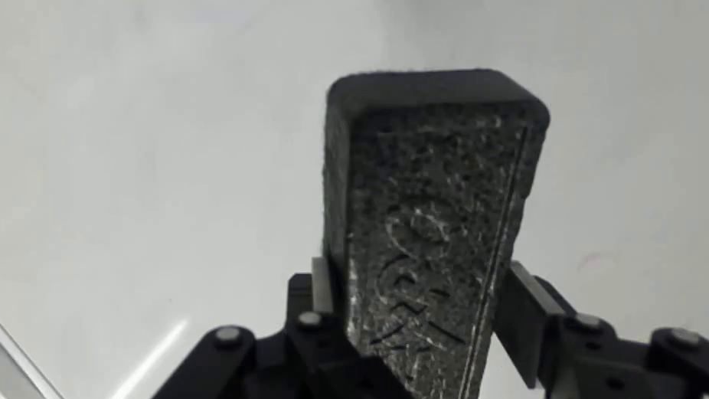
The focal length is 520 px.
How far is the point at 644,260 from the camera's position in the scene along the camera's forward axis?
321mm

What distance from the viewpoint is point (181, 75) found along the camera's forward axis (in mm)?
334

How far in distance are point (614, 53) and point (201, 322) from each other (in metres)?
0.33

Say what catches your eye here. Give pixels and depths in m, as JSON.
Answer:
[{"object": "black eraser", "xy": [434, 202], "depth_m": 0.133}]

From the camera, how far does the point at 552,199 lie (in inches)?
12.48

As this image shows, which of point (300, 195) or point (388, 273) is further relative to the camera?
point (300, 195)

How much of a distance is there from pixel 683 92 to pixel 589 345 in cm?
22.2

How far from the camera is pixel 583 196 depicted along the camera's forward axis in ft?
1.03

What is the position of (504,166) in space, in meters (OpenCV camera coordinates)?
(0.036, -0.008, 0.132)

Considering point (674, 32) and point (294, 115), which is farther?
point (294, 115)

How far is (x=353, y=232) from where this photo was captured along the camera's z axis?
13.3cm

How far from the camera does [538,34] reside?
29.1cm

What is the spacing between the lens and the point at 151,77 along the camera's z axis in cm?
33.8

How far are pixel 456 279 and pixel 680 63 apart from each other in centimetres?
21.7

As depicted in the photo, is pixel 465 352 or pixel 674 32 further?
pixel 674 32

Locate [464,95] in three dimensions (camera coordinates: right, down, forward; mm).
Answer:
(26, -25, 128)

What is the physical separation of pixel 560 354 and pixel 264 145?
0.25 meters

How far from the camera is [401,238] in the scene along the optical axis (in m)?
0.14
